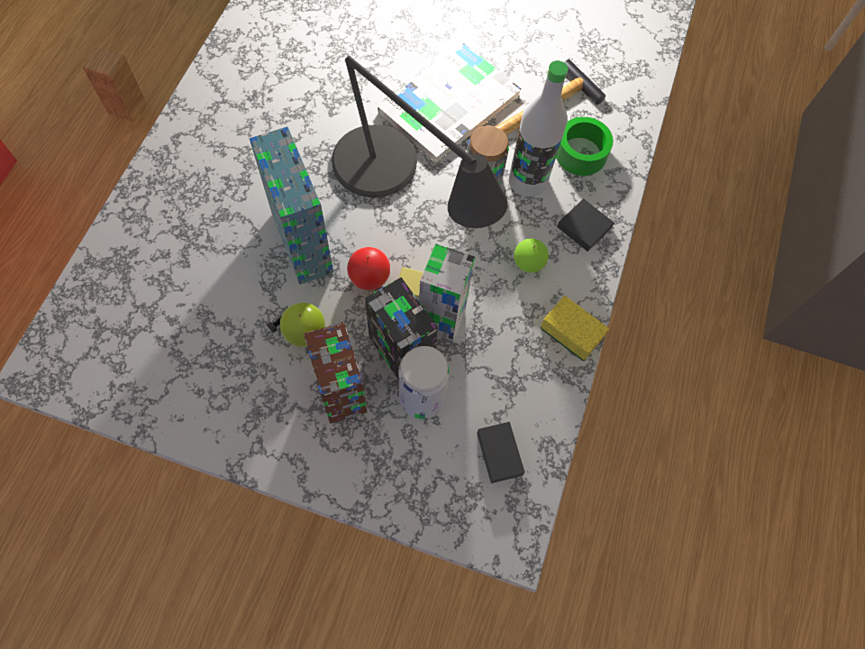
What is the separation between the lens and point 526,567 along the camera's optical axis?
114.2cm

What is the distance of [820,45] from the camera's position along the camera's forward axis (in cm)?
262.8

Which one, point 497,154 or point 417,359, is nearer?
point 417,359

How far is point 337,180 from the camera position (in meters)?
1.407

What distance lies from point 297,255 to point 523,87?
2.033 feet

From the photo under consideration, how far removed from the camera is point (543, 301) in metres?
1.323

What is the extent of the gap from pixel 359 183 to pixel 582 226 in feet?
1.376

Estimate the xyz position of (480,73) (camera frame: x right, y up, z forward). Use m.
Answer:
(0.097, 0.505, 1.495)

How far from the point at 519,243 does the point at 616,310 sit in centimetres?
95.3

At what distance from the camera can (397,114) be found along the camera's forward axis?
1.447 metres

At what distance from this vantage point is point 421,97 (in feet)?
4.807

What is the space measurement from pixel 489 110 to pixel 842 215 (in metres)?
1.024

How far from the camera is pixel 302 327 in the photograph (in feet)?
3.986

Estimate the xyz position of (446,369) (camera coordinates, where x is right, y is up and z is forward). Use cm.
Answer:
(2.1, -6.6, 110.7)

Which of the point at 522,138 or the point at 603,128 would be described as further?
the point at 603,128

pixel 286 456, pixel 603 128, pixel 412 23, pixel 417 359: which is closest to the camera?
pixel 417 359

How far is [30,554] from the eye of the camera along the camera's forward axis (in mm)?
1857
